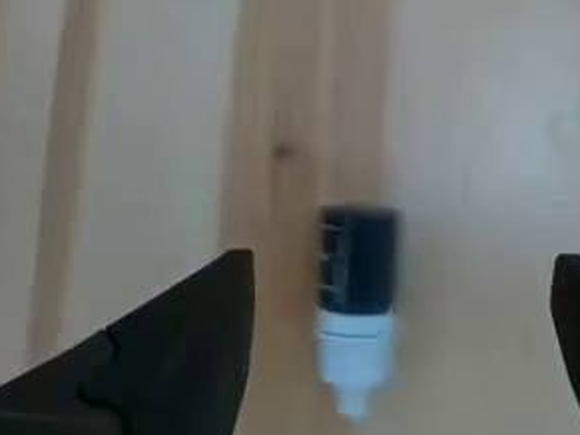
[request] how far away is the point at x=569, y=26 from the camera in this shot
(Unit: centimetres) Just the number.
[reply] 15.7
[request] Compute the norm of the vector from the point at x=40, y=260 to the point at x=94, y=156. (Unit: centimetres) Just the number.
[reply] 2.8
[request] Estimate how far from the lens the point at x=284, y=216 is. (Unit: centimetres) Just the number.
[reply] 16.2
[request] Could you tell me how far apart the point at x=465, y=396 and the point at x=284, y=216 really are? (Unit: centimetres) Just the number.
[reply] 6.3
[request] Distance of the point at x=465, y=396 from camera < 30 cm?
[reply] yes
[request] I'd like to know the distance between the point at x=16, y=28 and the point at x=569, y=26. (Unit: centimetres) Just the number.
[reply] 13.8
